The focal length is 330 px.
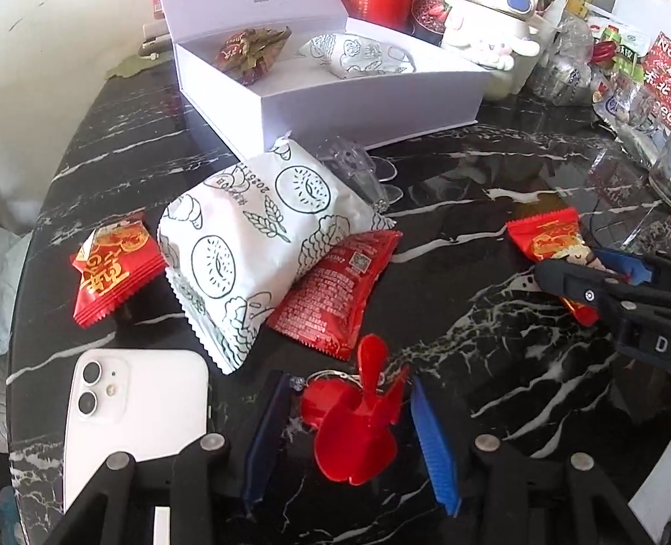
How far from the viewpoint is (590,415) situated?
0.121 m

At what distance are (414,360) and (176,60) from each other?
357 millimetres

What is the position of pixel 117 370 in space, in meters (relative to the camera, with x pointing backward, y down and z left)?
(-0.115, 0.040, 0.094)

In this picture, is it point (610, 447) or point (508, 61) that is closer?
point (610, 447)

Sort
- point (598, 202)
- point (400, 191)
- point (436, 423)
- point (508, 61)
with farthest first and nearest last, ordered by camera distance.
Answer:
1. point (508, 61)
2. point (598, 202)
3. point (400, 191)
4. point (436, 423)

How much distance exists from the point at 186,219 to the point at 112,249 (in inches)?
1.60

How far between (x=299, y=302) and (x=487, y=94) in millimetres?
331

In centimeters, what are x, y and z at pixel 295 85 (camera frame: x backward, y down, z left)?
(-29.3, -18.9, 4.1)

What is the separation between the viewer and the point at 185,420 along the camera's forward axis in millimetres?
108

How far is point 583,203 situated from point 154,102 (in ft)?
1.428

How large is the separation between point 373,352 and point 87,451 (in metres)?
0.126

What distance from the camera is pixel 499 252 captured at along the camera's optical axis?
180 mm

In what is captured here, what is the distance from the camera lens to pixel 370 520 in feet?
0.317

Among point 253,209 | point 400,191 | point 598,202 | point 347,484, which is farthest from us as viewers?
point 598,202

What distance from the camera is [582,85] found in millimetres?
338

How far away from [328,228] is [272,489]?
105mm

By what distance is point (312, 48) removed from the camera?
11.89 inches

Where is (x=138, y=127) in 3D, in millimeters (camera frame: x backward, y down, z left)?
(-250, -139, 187)

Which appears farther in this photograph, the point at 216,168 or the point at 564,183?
the point at 564,183

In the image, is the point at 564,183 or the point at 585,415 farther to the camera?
the point at 564,183

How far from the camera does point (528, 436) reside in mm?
116

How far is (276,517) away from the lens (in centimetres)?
9.6

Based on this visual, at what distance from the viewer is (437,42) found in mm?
395
